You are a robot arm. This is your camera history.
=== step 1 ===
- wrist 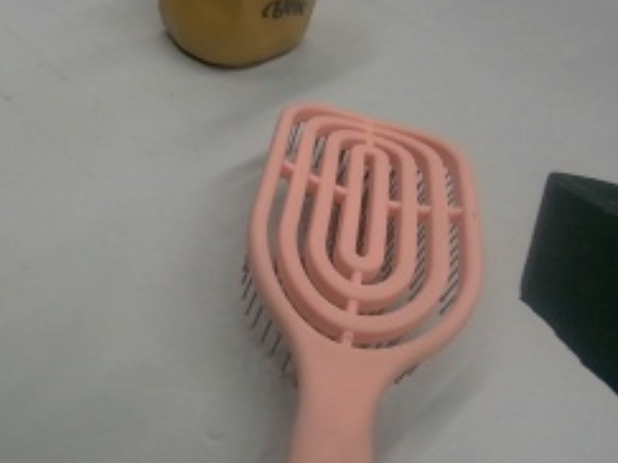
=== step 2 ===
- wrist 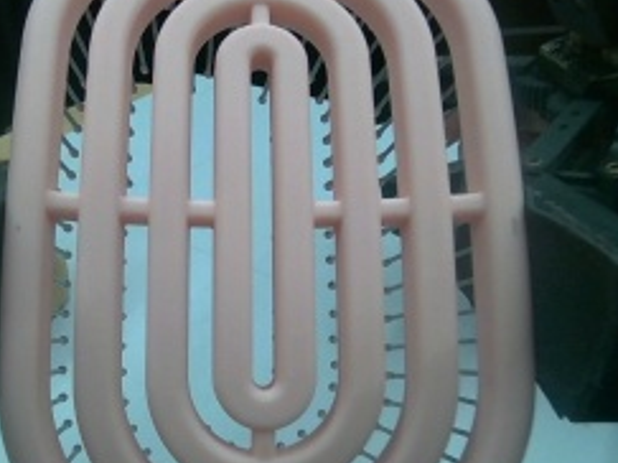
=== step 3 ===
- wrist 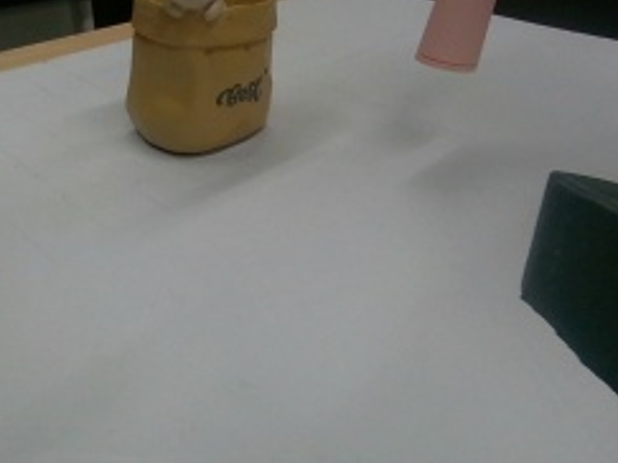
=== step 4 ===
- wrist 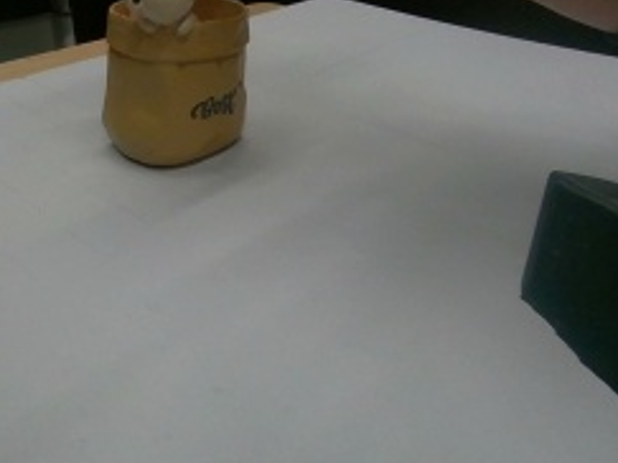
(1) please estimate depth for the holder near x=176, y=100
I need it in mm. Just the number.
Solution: 280
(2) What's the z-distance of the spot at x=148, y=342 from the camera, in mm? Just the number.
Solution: 195
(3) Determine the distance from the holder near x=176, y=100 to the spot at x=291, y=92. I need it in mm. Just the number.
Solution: 149
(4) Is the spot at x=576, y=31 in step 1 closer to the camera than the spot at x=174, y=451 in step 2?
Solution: Nope.
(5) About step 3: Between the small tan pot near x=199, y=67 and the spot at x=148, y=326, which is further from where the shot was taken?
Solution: small tan pot near x=199, y=67
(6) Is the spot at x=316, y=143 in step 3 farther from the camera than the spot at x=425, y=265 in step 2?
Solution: Yep.
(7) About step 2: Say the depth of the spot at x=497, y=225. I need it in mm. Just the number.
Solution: 78
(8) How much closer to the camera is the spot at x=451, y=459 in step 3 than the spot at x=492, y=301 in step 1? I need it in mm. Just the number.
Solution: 46
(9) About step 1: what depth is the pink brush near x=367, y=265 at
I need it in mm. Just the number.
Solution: 172
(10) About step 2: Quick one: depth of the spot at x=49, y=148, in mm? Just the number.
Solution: 70
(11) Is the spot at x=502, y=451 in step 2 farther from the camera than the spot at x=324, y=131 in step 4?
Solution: Nope.
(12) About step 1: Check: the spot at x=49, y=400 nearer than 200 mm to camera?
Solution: Yep.
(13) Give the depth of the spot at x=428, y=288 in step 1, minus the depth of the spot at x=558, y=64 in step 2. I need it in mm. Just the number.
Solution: -52
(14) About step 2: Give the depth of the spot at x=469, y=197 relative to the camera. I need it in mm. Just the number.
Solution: 78
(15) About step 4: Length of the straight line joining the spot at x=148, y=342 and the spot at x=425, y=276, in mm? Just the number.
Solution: 122
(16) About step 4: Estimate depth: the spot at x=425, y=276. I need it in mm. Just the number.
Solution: 249
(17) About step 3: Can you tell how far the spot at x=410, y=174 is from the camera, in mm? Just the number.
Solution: 308
